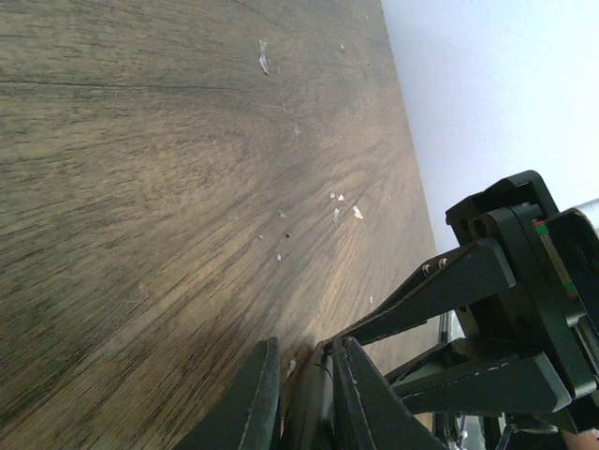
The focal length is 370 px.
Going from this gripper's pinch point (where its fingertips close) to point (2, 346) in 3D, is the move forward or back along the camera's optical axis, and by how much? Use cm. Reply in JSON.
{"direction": "back", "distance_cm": 2.0}

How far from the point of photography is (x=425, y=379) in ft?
0.47

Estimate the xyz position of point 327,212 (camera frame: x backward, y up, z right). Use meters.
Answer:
(-0.246, 0.011, 0.016)

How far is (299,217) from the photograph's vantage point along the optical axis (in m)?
0.21

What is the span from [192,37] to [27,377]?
130 millimetres

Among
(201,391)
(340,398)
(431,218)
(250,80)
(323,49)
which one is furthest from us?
(431,218)

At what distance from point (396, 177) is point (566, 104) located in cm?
37.3

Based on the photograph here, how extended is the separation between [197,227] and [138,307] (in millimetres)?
37

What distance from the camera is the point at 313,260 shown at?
8.44 inches

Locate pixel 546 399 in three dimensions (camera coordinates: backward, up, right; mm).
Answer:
(-126, -60, 85)

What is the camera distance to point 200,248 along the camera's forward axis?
13.3 centimetres

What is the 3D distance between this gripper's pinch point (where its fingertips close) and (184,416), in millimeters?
48

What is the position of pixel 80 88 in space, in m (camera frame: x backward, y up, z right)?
(-0.101, 0.039, -0.062)

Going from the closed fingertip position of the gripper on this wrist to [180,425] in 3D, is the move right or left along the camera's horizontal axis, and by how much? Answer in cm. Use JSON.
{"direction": "left", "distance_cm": 3.8}

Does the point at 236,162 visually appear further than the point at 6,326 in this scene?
Yes

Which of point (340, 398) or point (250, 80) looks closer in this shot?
point (340, 398)

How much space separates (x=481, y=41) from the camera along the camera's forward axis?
61.1 centimetres

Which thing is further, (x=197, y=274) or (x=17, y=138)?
(x=197, y=274)

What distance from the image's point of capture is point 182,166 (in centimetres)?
13.1

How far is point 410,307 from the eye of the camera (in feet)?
0.47

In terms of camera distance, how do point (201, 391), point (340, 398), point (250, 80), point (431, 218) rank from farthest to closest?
point (431, 218), point (250, 80), point (201, 391), point (340, 398)

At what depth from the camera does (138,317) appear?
0.10 meters

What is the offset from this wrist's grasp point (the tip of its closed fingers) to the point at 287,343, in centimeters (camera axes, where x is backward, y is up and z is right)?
(-7.9, -2.0, -0.8)

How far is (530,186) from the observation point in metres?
0.14

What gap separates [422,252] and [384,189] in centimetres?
20.6

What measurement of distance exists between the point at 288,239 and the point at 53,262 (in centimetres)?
11.8

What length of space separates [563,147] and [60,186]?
0.75 metres
